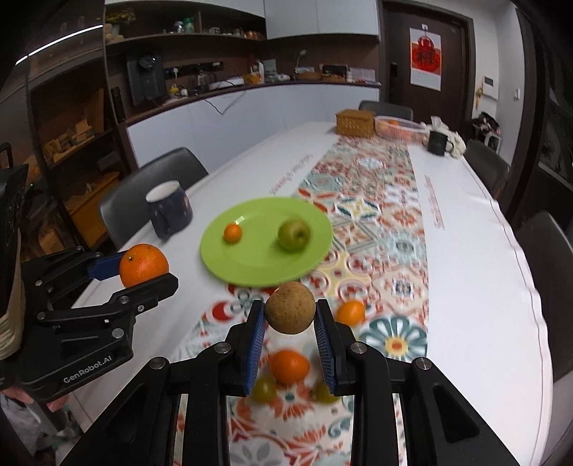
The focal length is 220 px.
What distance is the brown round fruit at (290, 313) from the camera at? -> Close to 0.105 m.
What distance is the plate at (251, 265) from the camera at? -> Close to 0.327 m.
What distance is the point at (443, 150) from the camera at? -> Close to 0.677 m.
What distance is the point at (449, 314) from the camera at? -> Close to 0.238 m.
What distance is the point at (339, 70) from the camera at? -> Close to 1.546 m.
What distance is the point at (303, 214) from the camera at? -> Close to 0.396 m.
